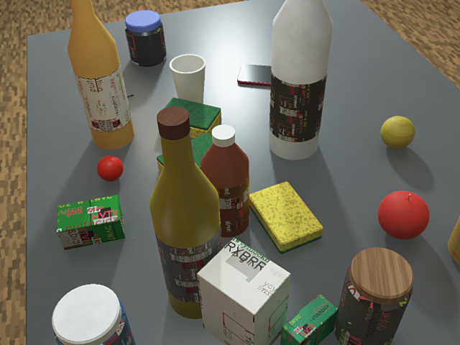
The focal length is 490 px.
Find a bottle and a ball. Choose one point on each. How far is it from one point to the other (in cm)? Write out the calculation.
Bottle: pixel (183, 214), depth ≈ 50.5 cm
Ball: pixel (110, 168), depth ≈ 79.8 cm
Offset across the image ≈ 15.5 cm
Depth offset = 79.8 - 50.5 = 29.3 cm
Straight-line distance = √(offset across the image² + depth offset²) = √(15.5² + 29.3²) = 33.1 cm
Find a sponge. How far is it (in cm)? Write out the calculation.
Position in the image: (284, 217)
Edges: (267, 188), (304, 245)
Span in the image = √((304 - 267)² + (245 - 188)²) = 68 px
Actual span ≈ 10.8 cm
Distance from the camera = focal length · actual span / span in the image = 490 · 10.8 / 68 = 77.8 cm
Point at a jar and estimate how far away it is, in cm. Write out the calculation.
Position in the image: (145, 38)
Edges: (141, 11), (149, 66)
Span in the image = √((149 - 141)² + (66 - 11)²) = 56 px
Actual span ≈ 11.6 cm
Distance from the camera = focal length · actual span / span in the image = 490 · 11.6 / 56 = 101.5 cm
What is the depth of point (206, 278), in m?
0.54
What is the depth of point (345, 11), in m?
1.25
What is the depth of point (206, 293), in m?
0.56
